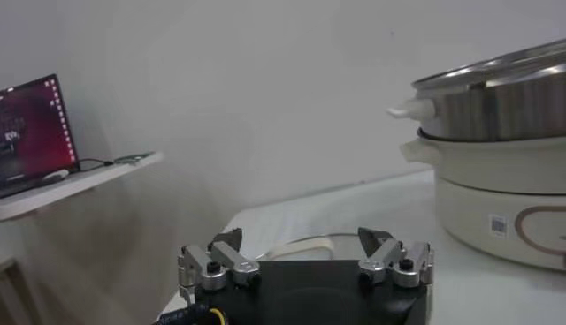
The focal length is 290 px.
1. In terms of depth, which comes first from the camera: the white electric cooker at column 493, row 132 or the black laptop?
the white electric cooker
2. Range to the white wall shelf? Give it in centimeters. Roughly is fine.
about 41 cm
